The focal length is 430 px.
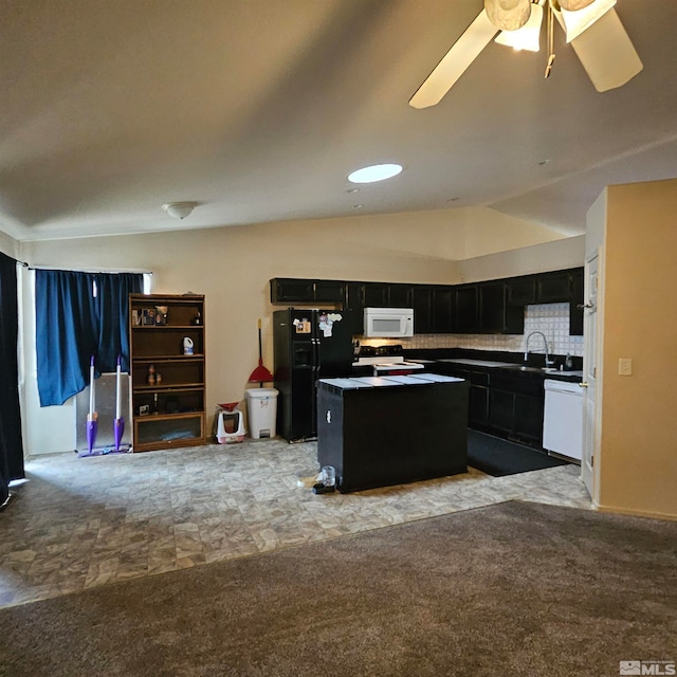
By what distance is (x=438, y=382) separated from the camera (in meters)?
3.87

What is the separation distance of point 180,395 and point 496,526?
379 centimetres

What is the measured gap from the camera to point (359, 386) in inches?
143

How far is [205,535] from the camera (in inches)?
113

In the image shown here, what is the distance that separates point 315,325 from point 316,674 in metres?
3.85

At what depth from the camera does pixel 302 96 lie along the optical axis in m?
1.88

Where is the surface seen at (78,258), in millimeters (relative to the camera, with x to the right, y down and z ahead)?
(-2878, -885, 4812)

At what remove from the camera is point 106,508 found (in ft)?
10.8

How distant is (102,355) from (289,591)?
3.76 meters

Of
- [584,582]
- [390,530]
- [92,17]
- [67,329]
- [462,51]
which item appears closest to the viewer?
[92,17]

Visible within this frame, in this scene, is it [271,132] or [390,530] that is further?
[390,530]

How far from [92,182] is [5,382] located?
2090 mm

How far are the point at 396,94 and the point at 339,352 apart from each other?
141 inches

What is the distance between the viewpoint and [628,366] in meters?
3.15

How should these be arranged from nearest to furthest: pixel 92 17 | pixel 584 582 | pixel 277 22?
pixel 92 17, pixel 277 22, pixel 584 582

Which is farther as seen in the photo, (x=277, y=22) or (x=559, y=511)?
(x=559, y=511)

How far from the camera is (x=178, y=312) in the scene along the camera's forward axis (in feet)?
17.4

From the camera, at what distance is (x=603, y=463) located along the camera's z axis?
3.24 m

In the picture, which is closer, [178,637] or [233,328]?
[178,637]

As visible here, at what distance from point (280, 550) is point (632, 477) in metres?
2.58

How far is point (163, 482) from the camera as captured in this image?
384 cm

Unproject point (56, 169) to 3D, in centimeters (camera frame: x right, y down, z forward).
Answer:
(-146, -87, 225)

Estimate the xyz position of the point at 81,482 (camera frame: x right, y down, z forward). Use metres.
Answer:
(-2.26, 1.27, 3.82)
